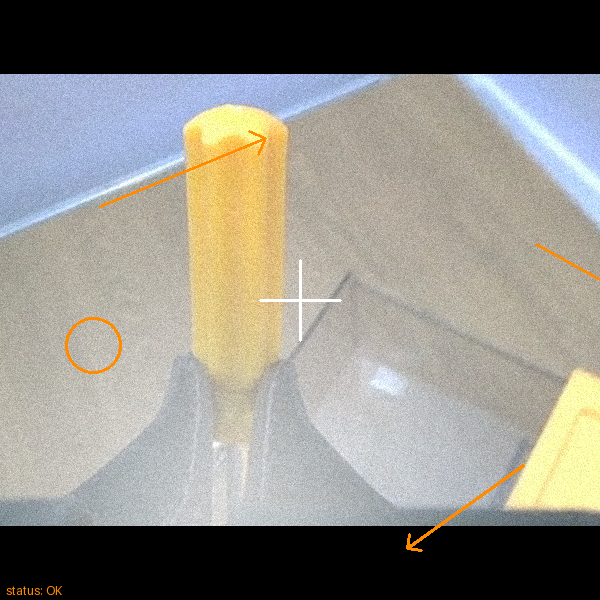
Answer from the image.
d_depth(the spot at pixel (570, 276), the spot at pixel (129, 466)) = 37.9 centimeters
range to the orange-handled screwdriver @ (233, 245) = 12.1 centimeters
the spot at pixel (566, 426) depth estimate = 26.3 centimeters
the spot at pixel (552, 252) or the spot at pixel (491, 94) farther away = the spot at pixel (491, 94)
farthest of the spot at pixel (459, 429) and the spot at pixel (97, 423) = the spot at pixel (97, 423)
